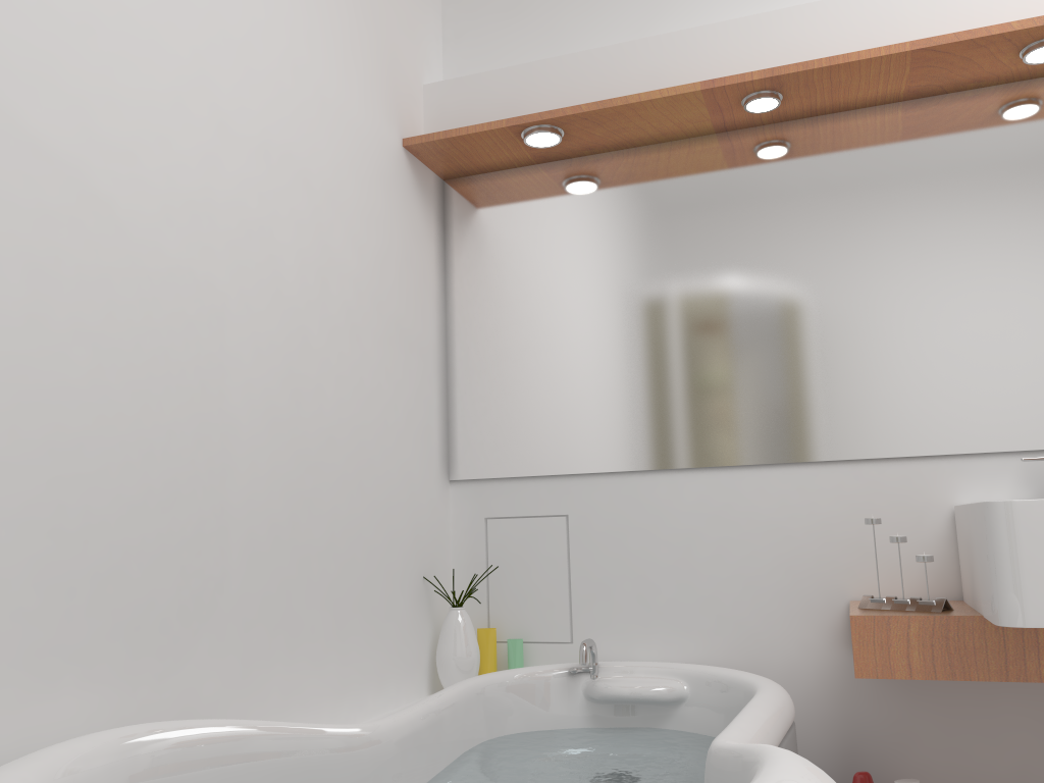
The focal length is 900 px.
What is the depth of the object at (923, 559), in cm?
192.6
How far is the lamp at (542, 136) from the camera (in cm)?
237.8
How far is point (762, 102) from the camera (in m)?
2.213
